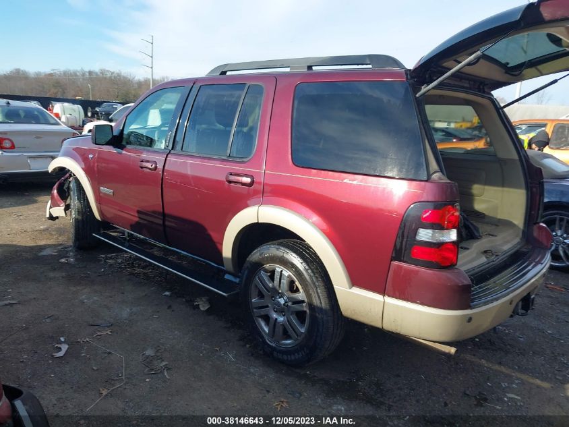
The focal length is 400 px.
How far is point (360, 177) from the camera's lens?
2.36 meters

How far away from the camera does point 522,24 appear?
186 centimetres

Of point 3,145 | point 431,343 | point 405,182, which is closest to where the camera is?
point 405,182

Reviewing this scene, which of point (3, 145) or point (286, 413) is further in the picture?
point (3, 145)

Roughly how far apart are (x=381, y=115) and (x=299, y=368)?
5.98 feet

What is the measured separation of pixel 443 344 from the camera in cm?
290

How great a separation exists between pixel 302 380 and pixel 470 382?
1.19 metres

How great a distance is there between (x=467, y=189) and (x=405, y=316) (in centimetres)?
187

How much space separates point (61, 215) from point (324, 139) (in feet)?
13.2

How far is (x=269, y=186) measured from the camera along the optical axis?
2.76 meters

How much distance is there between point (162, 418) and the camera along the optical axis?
92.0 inches

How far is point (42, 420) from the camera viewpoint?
1.56 m

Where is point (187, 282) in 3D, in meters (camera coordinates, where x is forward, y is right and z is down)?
(4.21, -1.02, 0.73)

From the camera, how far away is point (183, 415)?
2369mm

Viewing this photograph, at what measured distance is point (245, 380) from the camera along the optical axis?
8.89 feet

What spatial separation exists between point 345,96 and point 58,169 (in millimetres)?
4124

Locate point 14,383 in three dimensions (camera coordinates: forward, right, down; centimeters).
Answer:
(254, -171, 108)

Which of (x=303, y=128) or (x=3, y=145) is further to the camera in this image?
(x=3, y=145)

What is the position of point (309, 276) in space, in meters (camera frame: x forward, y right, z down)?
(2.59, 0.16, 0.41)

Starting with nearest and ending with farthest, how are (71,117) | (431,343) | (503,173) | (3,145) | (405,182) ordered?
(405,182) → (431,343) → (503,173) → (3,145) → (71,117)

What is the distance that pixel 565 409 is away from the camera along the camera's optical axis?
2574 millimetres

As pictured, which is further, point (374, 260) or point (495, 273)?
point (495, 273)

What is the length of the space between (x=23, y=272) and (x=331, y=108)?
147 inches
